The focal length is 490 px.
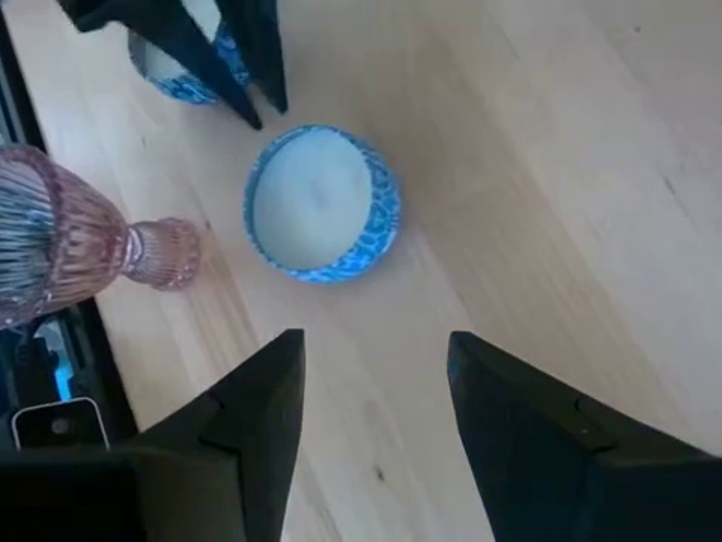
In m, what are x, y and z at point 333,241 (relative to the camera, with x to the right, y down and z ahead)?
(-0.011, -0.011, 0.185)

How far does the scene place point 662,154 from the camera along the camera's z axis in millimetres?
175

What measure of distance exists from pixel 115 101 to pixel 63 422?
0.181 metres

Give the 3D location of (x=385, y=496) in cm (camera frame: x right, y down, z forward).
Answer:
(1.0, 9.4, 20.4)

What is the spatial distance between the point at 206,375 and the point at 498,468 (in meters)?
0.190

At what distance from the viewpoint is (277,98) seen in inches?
7.73

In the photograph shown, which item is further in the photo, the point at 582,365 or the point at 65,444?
the point at 65,444

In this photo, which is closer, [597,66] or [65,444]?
[597,66]

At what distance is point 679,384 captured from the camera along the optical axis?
0.554 feet

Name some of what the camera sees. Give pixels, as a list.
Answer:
- ribbed pink glass holder [54,240]

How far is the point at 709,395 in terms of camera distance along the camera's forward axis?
0.166 meters

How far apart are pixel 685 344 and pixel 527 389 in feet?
0.402

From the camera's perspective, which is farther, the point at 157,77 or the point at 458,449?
the point at 157,77

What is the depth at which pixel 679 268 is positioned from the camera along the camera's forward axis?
171 millimetres

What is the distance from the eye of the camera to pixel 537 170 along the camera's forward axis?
0.190m

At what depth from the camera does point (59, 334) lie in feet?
0.895

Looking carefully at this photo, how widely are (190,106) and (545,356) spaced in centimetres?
21.3

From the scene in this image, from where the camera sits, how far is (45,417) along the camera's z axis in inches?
8.97
